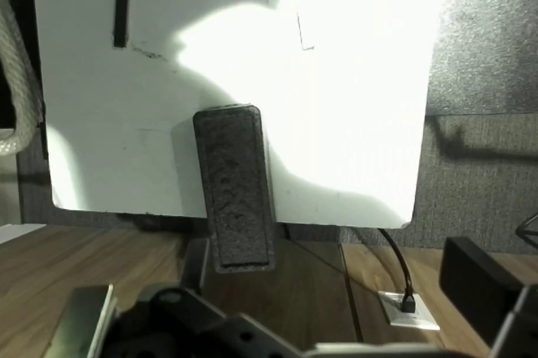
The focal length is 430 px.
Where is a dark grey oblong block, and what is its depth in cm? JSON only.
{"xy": [227, 126], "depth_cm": 30.3}
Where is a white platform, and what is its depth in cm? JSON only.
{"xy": [214, 54], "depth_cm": 32.0}
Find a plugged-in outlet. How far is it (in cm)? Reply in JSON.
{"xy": [419, 320], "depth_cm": 77.4}
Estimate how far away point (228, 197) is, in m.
0.314
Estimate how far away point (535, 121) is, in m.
1.130
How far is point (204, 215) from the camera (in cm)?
34.8
